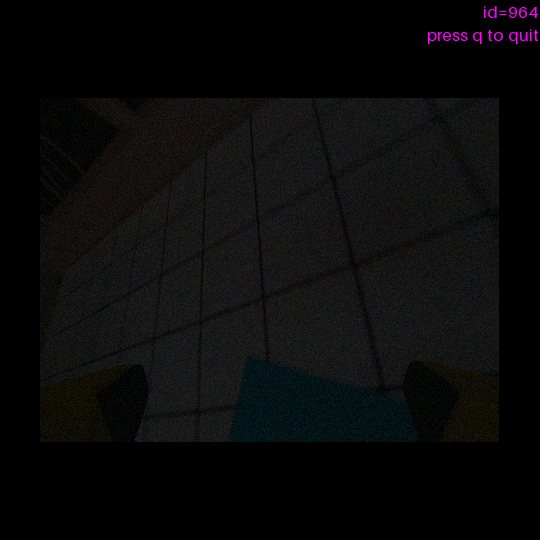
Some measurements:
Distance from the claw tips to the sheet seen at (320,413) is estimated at fifteen centimetres.
